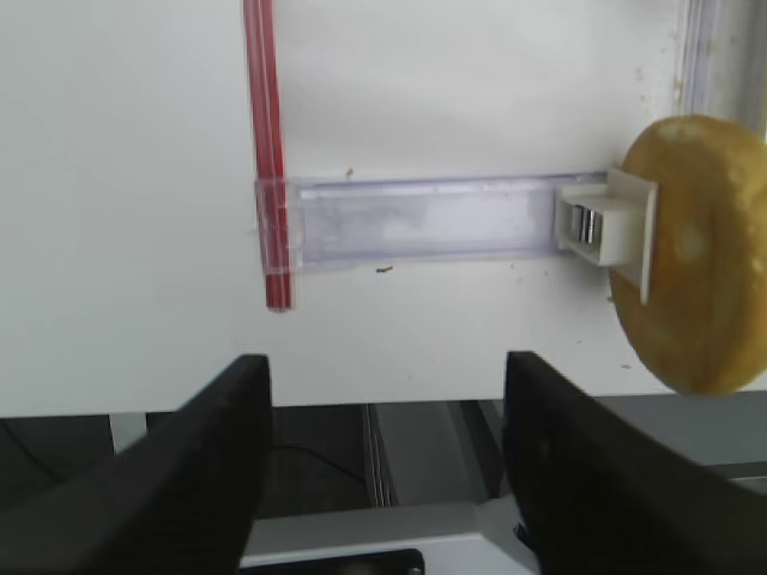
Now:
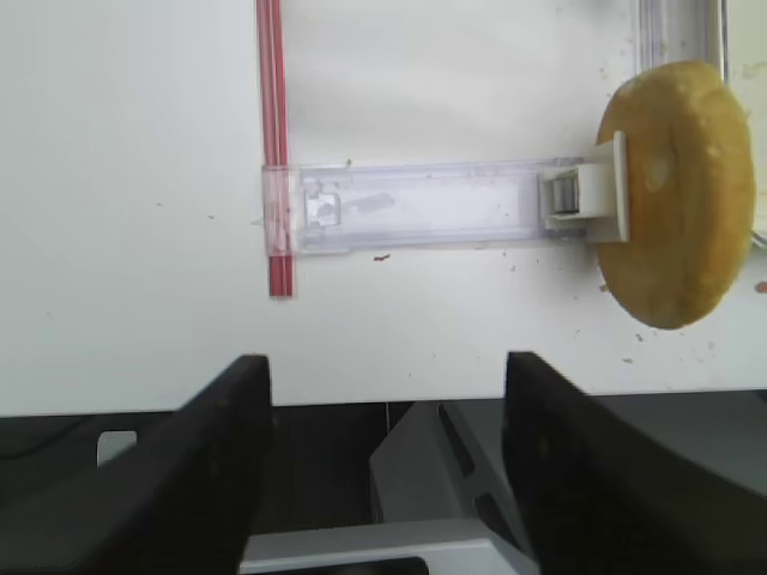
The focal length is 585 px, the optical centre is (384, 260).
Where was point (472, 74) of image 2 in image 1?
[491, 73]
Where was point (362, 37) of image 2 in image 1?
[365, 27]
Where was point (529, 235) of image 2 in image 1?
[540, 251]
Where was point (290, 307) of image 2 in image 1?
[289, 317]
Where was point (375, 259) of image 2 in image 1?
[377, 271]
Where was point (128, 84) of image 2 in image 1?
[96, 83]
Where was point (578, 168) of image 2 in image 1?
[603, 213]
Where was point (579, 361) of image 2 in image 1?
[579, 367]
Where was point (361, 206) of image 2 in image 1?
[363, 218]
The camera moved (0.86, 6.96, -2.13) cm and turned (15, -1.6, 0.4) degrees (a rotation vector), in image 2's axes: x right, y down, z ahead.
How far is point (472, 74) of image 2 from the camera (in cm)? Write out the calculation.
Same point in image 1: (491, 73)
Lens distortion: small
With the camera's turn undone = (491, 73) rotated by (-15, 1.6, -0.4) degrees = (502, 231)
Parallax in y = 231 − 74 = 157 px
Pixels from centre = 231 − 260 = -29 px
Depth = (focal length × move down − pixels from centre × move ahead) / parallax = (585 × 6.96 − (-29) × (-2.13)) / 157 = (4071.6 − 61.77) / 157 = 4009.83 / 157 = 25.5 cm
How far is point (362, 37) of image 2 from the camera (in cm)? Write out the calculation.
Same point in image 1: (365, 27)
Lens distortion: small
With the camera's turn undone = (365, 27) rotated by (-15, 1.6, -0.4) degrees = (381, 191)
Parallax in y = 191 − 37 = 154 px
Pixels from centre = 191 − 260 = -69 px
Depth = (focal length × move down − pixels from centre × move ahead) / parallax = (585 × 6.96 − (-69) × (-2.13)) / 154 = (4071.6 − 146.97) / 154 = 3924.63 / 154 = 25.5 cm
